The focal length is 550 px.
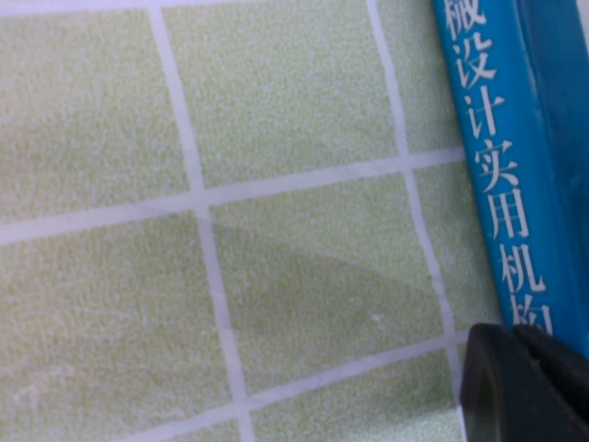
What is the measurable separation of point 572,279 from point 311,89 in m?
0.062

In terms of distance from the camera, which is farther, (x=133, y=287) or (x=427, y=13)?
(x=427, y=13)

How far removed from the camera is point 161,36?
0.347 feet

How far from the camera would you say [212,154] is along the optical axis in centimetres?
10.7

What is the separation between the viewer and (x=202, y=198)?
0.105 metres

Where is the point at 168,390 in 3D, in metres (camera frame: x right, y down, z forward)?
(-0.022, 0.029, 0.100)

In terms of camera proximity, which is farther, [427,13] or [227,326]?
[427,13]

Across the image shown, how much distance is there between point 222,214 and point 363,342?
39mm

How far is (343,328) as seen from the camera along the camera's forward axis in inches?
4.45

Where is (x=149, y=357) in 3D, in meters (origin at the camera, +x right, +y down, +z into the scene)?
(-0.025, 0.023, 0.099)

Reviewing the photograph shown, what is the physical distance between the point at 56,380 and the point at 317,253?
0.172 ft

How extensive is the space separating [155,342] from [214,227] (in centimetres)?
2.3

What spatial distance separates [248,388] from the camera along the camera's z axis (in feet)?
0.345

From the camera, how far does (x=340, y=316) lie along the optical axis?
0.370ft

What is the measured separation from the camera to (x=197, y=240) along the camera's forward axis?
0.104m

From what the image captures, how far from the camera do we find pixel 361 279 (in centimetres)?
11.5

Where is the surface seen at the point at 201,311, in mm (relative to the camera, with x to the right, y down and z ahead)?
(-17, 16, 103)

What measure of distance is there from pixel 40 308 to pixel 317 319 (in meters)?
0.051

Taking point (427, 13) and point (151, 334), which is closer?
point (151, 334)

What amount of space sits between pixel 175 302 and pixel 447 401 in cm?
6.2

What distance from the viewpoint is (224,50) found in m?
0.110
